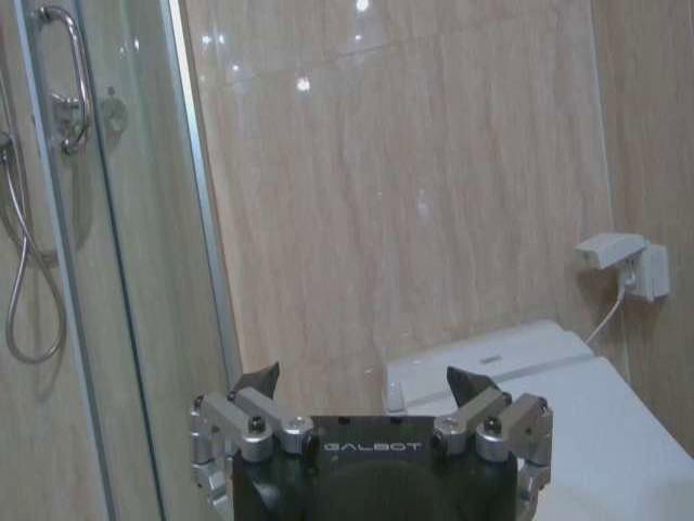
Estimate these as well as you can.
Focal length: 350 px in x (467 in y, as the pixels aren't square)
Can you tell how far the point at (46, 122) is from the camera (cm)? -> about 50.6 cm
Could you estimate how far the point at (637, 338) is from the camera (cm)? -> about 95.4 cm
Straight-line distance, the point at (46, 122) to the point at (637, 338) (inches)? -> about 52.7 in
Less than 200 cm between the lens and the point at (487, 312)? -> yes
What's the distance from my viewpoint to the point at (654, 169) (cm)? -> about 83.8 cm
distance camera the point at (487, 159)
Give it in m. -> about 0.969 m
